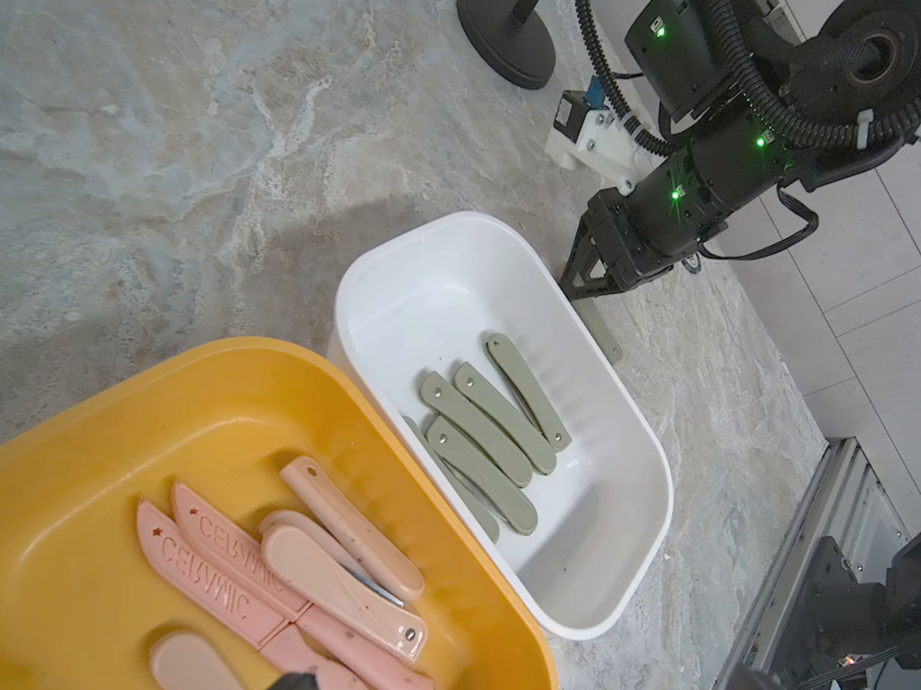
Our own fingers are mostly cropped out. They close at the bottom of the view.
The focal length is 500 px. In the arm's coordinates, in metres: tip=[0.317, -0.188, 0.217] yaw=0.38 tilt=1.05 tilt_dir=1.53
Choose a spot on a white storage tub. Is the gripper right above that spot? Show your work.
White storage tub: pixel (454, 282)
Going straight down, the gripper lands at: (298, 665)
Error right in the image ~ 0.064 m
Error up in the image ~ 0.236 m
Image right, in the arm's axes = (cos(yaw), sin(yaw)) = (cos(0.38), sin(0.38)) = (0.929, 0.371)
Image up, in the arm's axes = (-sin(yaw), cos(yaw)) = (-0.371, 0.929)
Move = error right * image right + error up * image up = 0.064 * (0.929, 0.371) + 0.236 * (-0.371, 0.929) = (-0.028, 0.243) m
Target = tip + move = (0.317, -0.188) + (-0.028, 0.243) = (0.289, 0.055) m
Distance to move = sqrt((-0.028)**2 + 0.243**2) = 0.245 m
Lined up (within 0.02 m)? 0.245 >= 0.02, so no
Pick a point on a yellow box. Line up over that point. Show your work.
Yellow box: pixel (28, 608)
Going straight down, the gripper lands at: (298, 665)
Error right in the image ~ -0.105 m
Error up in the image ~ 0.020 m
Image right, in the arm's axes = (cos(yaw), sin(yaw)) = (cos(0.38), sin(0.38)) = (0.929, 0.371)
Image up, in the arm's axes = (-sin(yaw), cos(yaw)) = (-0.371, 0.929)
Move = error right * image right + error up * image up = -0.105 * (0.929, 0.371) + 0.020 * (-0.371, 0.929) = (-0.105, -0.020) m
Target = tip + move = (0.317, -0.188) + (-0.105, -0.020) = (0.212, -0.208) m
Distance to move = sqrt((-0.105)**2 + (-0.020)**2) = 0.107 m
Lined up before moving (within 0.02 m)? 0.107 >= 0.02, so no
